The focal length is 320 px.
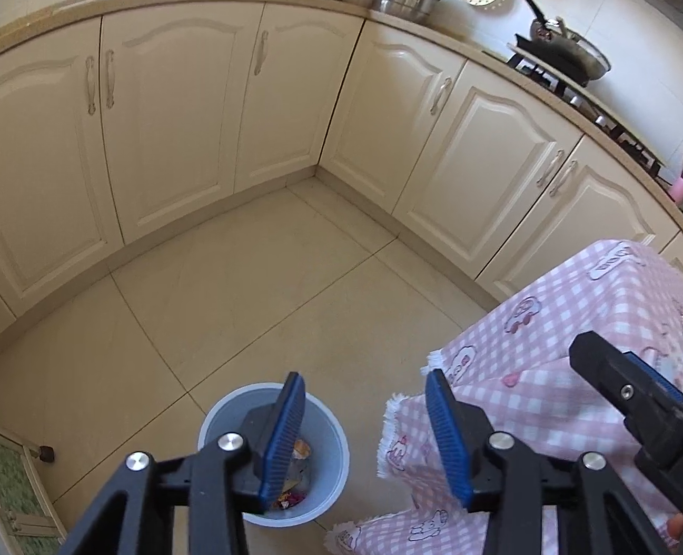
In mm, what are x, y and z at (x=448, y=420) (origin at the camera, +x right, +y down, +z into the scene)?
(32, 43, 87)

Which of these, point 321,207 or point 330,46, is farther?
point 321,207

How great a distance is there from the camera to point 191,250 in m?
1.000

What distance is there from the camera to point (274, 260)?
1.071 m

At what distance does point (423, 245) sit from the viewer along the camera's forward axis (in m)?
1.245

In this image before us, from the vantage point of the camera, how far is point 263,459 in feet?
0.235

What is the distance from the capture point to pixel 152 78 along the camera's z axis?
0.565m

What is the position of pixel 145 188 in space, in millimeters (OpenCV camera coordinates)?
(-562, -260, 779)

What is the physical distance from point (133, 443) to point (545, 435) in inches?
32.30

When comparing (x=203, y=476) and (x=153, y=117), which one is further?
(x=153, y=117)

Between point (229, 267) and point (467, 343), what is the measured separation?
2.556 feet

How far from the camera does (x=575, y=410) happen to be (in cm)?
19.0

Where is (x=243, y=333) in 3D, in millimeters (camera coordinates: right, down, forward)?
(-277, 154, 870)

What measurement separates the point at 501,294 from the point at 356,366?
616 mm

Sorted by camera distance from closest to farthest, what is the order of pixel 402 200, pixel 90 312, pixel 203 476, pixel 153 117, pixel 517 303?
pixel 203 476, pixel 517 303, pixel 153 117, pixel 90 312, pixel 402 200

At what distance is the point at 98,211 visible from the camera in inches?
26.95

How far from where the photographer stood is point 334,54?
3.118 ft

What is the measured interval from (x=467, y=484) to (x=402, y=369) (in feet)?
2.979

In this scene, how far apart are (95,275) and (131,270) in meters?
0.132

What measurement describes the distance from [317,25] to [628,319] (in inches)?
42.45

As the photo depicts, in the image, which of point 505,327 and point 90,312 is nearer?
point 505,327

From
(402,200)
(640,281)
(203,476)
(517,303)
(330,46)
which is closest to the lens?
(203,476)

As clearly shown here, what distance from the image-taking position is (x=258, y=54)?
745 mm
